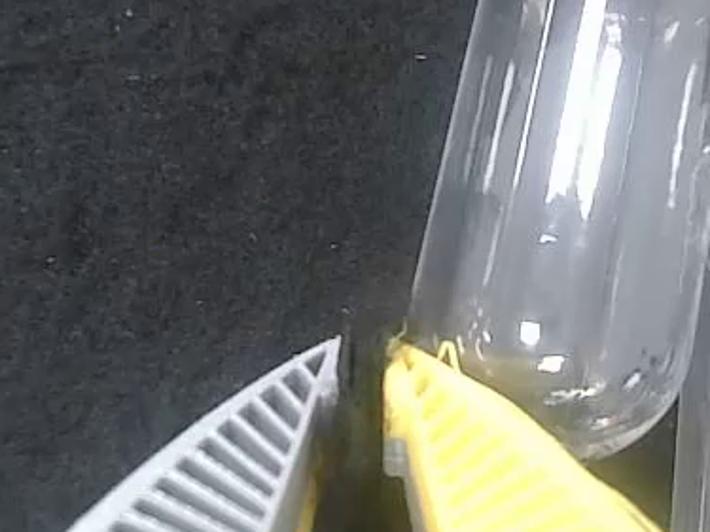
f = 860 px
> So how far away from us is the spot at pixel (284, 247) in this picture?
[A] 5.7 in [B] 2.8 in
[A]
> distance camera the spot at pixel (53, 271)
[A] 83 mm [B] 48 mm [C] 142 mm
[C]
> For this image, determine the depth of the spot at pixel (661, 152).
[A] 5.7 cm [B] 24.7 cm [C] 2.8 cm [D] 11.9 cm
[D]
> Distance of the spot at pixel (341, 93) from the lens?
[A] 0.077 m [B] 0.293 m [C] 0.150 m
[C]
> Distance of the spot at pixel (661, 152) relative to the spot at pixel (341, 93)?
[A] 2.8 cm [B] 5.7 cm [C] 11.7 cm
[B]
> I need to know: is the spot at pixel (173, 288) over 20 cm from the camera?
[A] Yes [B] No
[B]
